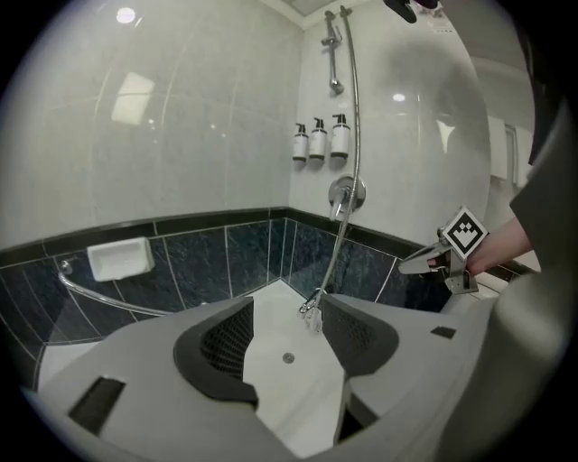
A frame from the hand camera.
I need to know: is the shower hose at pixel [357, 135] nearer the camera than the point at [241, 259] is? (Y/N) Y
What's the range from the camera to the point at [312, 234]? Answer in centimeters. 63.4 cm
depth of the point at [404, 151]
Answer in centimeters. 30.7 cm
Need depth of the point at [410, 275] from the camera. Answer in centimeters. 34.3 cm
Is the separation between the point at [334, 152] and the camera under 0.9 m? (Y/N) Y
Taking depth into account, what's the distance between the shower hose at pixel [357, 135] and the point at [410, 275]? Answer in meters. 0.508 m
